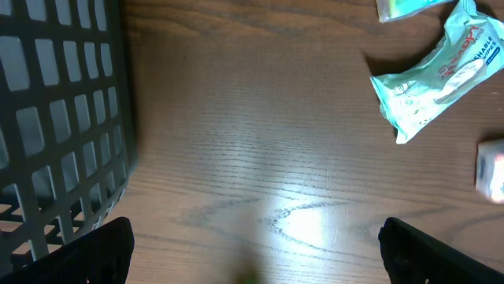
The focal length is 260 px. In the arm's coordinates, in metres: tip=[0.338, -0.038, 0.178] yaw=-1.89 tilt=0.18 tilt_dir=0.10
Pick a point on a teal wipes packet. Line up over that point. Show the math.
Teal wipes packet: pixel (419, 91)
Where the gripper would land: (266, 123)
Offset right in the image ~ 0.130 m
Offset up in the image ~ 0.040 m
Image right, in the arm's axes = (cos(yaw), sin(yaw)) = (cos(-1.89), sin(-1.89)) = (-0.314, -0.949)
Image up, in the arm's axes = (-sin(yaw), cos(yaw)) = (0.949, -0.314)
Move = offset right * image right + offset up * image up = 0.130 * (-0.314, -0.949) + 0.040 * (0.949, -0.314) = (-0.003, -0.136) m
New position = tip + move = (0.338, -0.038) + (-0.003, -0.136) = (0.335, -0.174) m
Length of the move = sqrt((-0.003)**2 + (-0.136)**2) = 0.136 m
Lined up before moving (within 0.02 m)? 0.136 >= 0.02, so no
